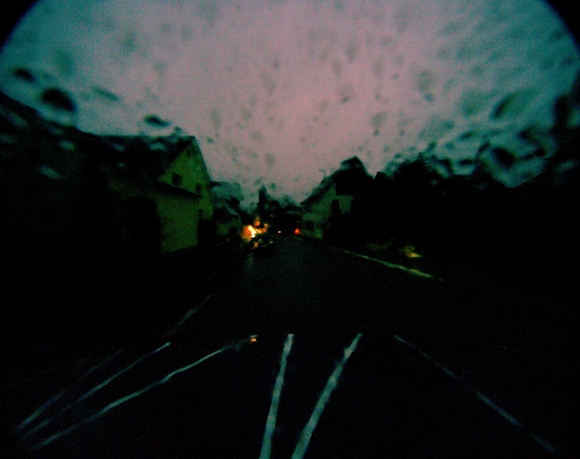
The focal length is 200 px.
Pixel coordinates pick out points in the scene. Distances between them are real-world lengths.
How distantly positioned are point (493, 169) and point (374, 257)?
12.5 m

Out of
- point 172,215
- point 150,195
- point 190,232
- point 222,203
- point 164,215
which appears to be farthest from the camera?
point 222,203

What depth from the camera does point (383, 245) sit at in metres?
12.2

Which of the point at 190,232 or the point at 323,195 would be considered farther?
the point at 323,195

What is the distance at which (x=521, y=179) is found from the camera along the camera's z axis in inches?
216

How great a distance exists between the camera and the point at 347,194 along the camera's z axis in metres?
25.5

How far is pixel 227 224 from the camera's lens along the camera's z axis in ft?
77.0

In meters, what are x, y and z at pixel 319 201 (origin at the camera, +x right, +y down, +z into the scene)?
(3.80, -3.97, 26.91)

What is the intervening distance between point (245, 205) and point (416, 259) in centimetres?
3701

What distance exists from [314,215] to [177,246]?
71.7 feet

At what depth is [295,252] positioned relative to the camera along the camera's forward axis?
14.6 m

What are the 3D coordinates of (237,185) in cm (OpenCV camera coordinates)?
(-968, -833, 3672)

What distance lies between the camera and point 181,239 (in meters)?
11.3

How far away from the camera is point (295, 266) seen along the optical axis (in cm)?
958

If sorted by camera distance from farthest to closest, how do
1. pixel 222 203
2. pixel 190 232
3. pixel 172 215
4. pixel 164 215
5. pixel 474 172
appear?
1. pixel 222 203
2. pixel 474 172
3. pixel 190 232
4. pixel 172 215
5. pixel 164 215

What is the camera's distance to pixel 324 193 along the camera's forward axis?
23.4m

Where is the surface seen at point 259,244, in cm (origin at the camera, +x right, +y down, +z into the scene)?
(-235, 96, 1496)

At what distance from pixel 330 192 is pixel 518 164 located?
20.1m

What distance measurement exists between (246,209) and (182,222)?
31627mm

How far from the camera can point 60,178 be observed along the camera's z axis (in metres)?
5.37

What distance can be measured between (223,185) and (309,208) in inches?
602

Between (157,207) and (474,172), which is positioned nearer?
(157,207)

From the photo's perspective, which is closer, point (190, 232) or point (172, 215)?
point (172, 215)
